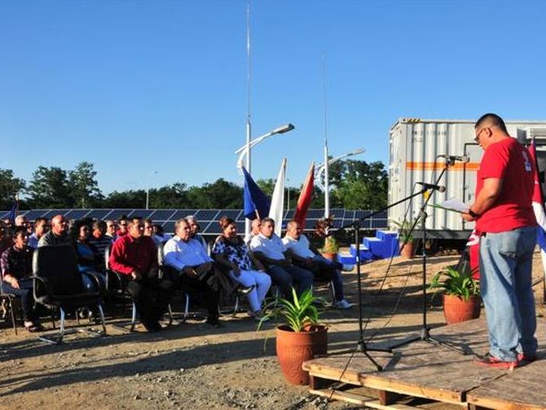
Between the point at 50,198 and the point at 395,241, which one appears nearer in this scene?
the point at 395,241

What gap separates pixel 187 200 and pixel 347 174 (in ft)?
57.8

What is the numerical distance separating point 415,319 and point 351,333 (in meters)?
1.42

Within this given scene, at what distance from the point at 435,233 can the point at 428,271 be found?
9.78 ft

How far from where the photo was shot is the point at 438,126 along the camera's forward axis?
1443 centimetres

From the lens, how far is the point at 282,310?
204 inches

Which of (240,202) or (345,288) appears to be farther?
(240,202)

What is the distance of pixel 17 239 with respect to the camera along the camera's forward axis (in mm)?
7678

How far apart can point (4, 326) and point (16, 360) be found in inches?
79.8

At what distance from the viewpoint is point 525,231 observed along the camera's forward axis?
4.20 meters

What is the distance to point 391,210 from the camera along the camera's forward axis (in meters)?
16.1

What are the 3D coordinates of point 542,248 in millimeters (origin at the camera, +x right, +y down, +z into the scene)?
(3278, 526, 7185)

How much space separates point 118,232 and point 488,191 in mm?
7696

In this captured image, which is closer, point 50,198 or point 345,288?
point 345,288

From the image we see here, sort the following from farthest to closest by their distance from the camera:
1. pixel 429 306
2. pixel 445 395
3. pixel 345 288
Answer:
1. pixel 345 288
2. pixel 429 306
3. pixel 445 395

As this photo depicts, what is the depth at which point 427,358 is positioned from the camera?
182 inches

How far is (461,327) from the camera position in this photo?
589cm

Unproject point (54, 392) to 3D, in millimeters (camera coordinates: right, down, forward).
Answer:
(-1754, 1503, 4729)

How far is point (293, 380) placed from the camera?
15.6 feet

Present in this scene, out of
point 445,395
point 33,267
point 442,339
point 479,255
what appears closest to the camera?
point 445,395

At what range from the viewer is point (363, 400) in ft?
13.7

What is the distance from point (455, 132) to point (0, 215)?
1760 cm

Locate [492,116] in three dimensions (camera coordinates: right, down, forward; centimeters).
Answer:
(162, -65, 436)
